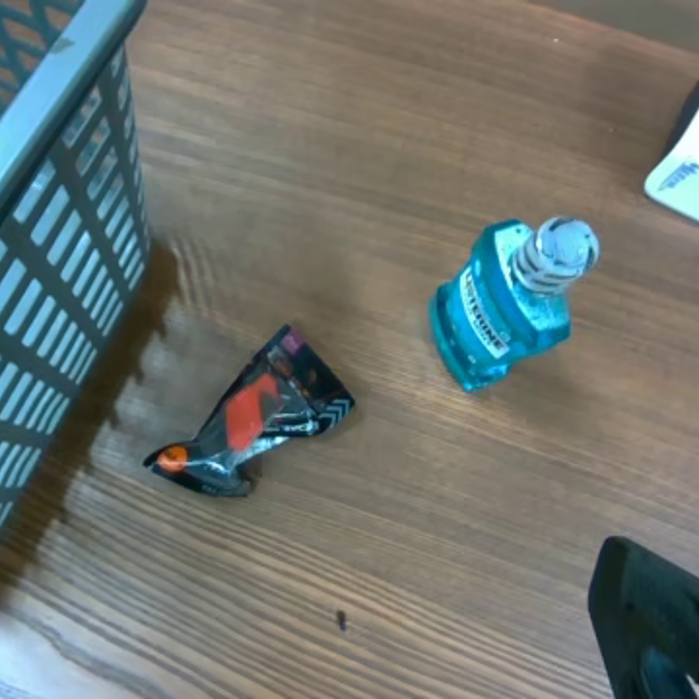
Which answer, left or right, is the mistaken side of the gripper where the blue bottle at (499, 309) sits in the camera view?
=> Left
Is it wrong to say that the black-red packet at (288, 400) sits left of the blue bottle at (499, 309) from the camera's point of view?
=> No
